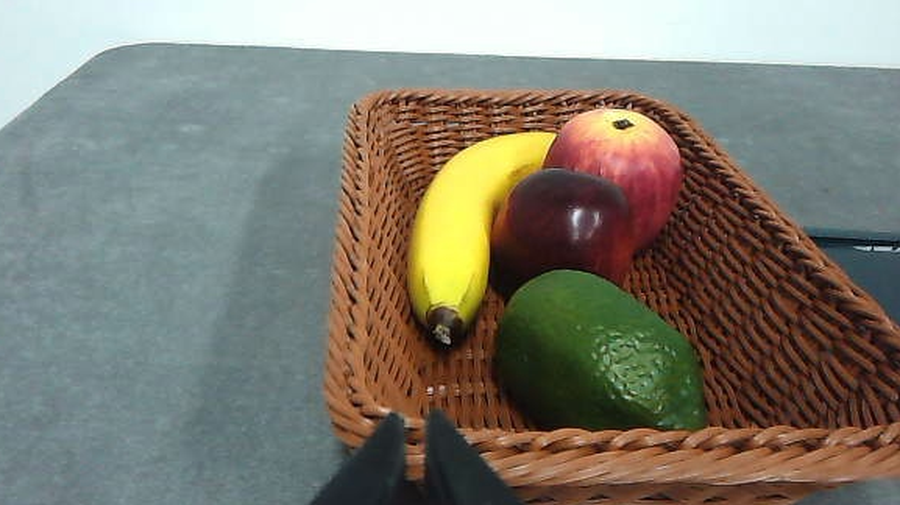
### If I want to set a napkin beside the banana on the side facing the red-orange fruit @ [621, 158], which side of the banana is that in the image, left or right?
Right.

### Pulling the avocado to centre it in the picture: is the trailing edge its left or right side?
Right.

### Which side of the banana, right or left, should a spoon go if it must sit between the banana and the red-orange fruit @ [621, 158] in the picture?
Right.

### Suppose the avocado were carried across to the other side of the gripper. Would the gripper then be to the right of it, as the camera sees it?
Yes.

